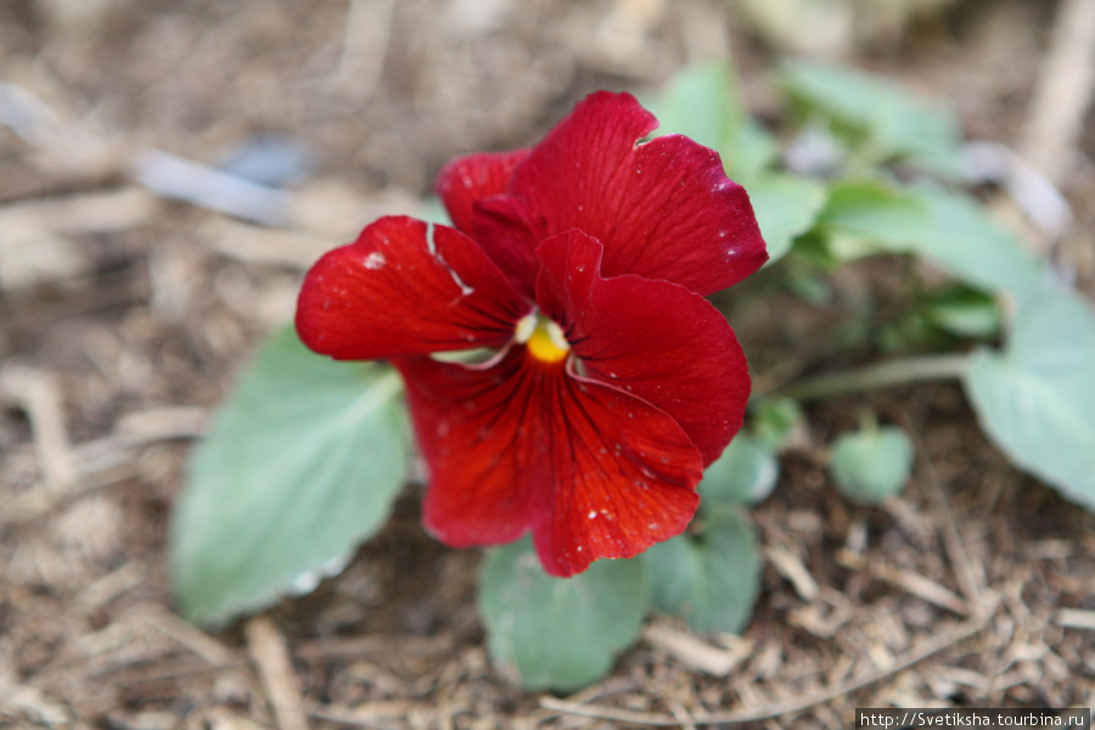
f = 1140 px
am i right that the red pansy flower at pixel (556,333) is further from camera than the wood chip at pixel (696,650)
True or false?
False
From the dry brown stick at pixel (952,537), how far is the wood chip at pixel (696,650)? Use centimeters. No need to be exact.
4 cm
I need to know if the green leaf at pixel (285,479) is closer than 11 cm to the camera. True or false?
False
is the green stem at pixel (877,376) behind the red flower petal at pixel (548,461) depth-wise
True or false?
True
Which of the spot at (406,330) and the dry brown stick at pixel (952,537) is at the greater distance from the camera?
The dry brown stick at pixel (952,537)
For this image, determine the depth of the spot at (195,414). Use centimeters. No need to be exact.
20 cm
